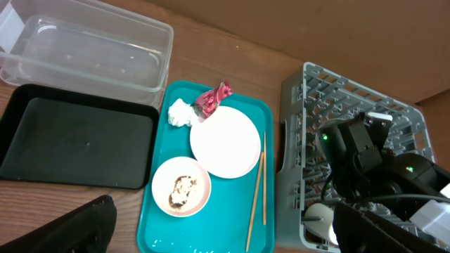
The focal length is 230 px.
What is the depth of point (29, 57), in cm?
48.9
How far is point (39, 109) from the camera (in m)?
0.46
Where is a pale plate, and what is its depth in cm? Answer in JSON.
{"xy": [226, 140], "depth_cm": 58.6}
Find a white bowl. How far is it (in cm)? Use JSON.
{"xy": [180, 166], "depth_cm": 49.1}
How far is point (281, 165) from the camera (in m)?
0.62
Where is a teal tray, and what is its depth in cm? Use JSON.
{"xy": [209, 232], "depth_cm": 49.3}
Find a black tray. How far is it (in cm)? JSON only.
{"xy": [77, 136], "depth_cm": 46.8}
